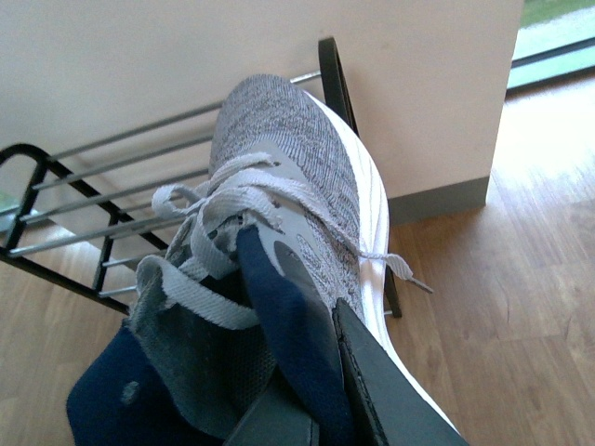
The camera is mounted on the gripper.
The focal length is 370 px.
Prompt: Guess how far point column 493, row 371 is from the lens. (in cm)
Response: 66.2 cm

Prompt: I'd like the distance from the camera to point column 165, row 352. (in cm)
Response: 8.4 cm

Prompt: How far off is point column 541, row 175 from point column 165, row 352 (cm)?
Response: 95.3 cm

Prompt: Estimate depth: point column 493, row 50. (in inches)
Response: 19.1 in

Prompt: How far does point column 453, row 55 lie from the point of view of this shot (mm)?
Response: 488 mm

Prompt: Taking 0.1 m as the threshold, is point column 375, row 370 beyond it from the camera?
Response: no

